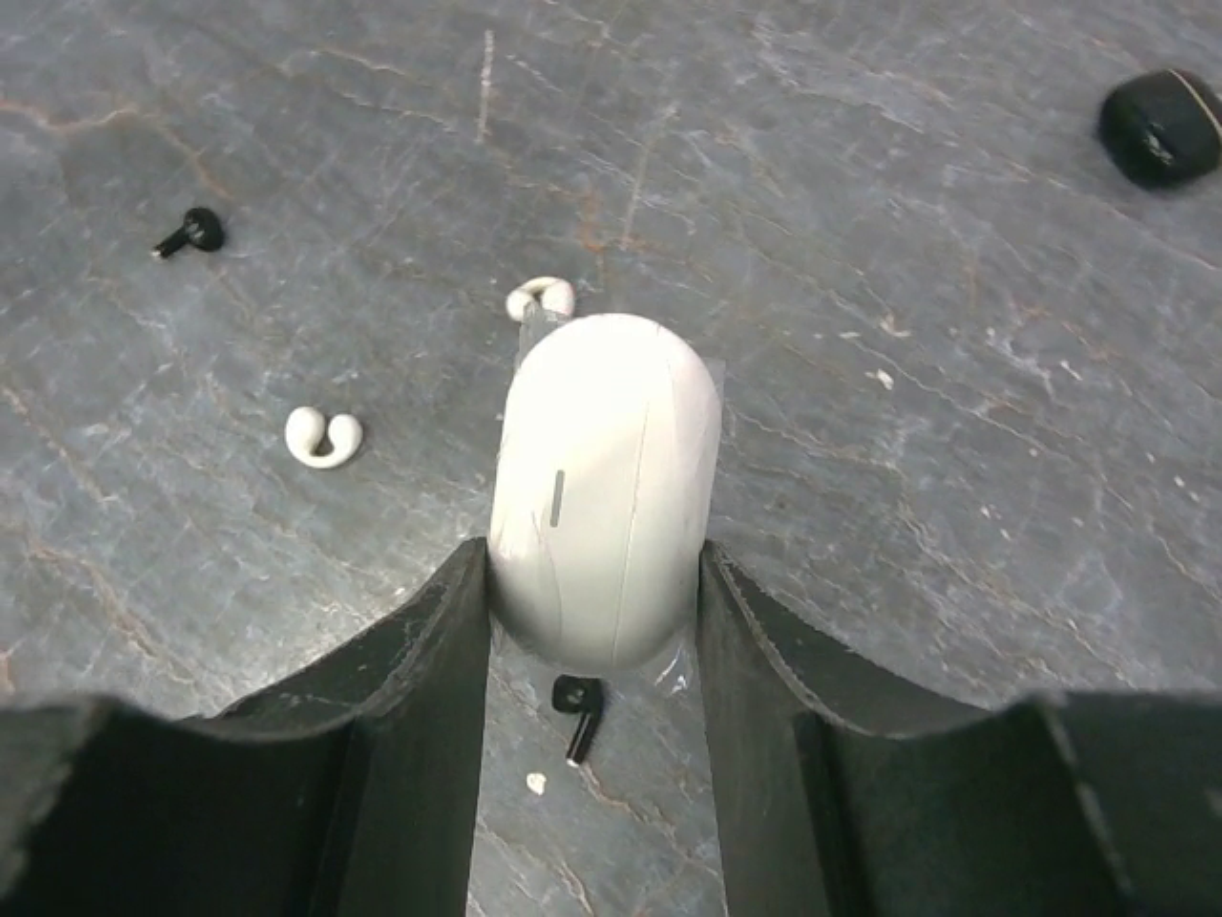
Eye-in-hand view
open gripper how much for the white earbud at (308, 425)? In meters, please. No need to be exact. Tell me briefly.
Measured across, the white earbud at (308, 425) comes to 0.03 meters.
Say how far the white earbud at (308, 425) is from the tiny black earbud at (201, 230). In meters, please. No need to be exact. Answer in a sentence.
The straight-line distance between the white earbud at (308, 425) and the tiny black earbud at (201, 230) is 0.11 meters.
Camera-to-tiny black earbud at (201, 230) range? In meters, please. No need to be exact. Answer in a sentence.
The image puts the tiny black earbud at (201, 230) at a depth of 0.32 meters.
